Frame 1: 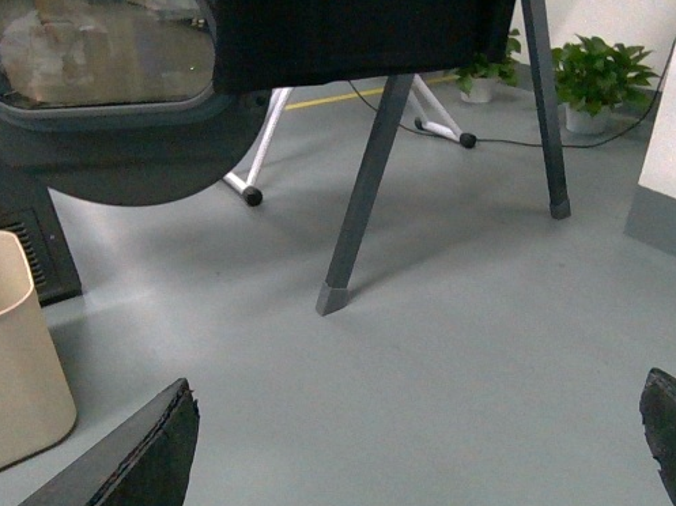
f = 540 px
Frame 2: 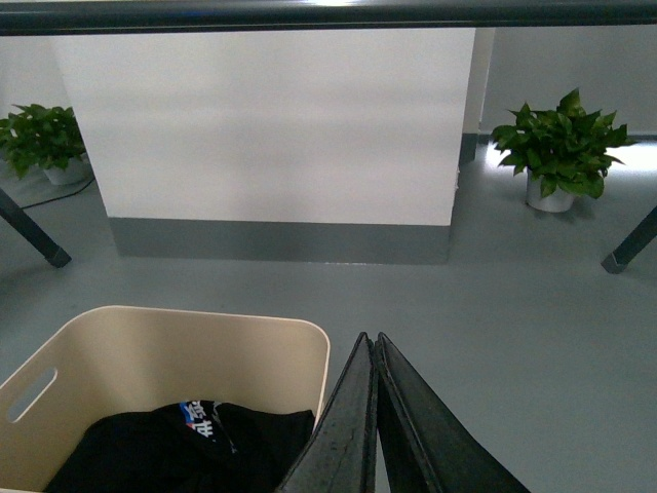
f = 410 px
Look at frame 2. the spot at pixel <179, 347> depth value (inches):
22.7
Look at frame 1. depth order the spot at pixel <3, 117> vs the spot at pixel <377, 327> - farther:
spot at pixel <377, 327>
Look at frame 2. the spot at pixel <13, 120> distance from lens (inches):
54.1
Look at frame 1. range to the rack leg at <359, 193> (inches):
37.7
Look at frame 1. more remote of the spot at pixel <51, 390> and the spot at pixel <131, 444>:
spot at pixel <51, 390>
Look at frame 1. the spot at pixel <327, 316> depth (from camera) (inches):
40.1
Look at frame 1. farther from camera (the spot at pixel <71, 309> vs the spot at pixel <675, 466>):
spot at pixel <71, 309>
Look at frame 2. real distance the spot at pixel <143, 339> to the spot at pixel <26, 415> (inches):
6.0
